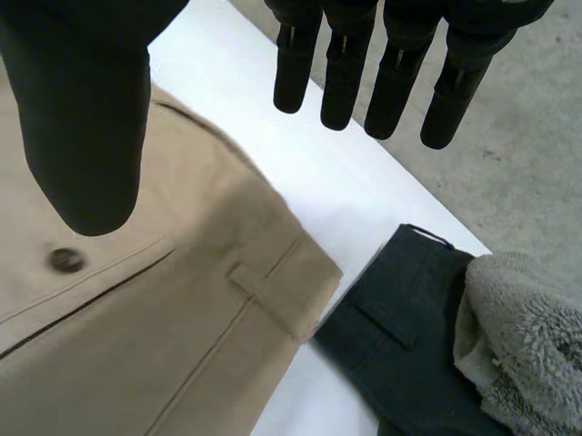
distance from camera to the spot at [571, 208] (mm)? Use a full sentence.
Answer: The z-distance from the camera to the spot at [571, 208] is 518 millimeters.
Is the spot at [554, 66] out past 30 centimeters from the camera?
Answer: yes
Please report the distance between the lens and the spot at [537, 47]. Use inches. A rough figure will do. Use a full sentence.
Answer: Seen from the camera, the spot at [537, 47] lies at a depth of 19 inches.
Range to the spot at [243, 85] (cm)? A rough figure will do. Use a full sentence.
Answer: The spot at [243, 85] has a depth from the camera of 50 centimeters.
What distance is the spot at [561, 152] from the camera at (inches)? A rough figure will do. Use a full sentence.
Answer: Looking through the camera, the spot at [561, 152] is about 20 inches away.
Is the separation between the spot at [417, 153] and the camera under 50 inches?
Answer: yes
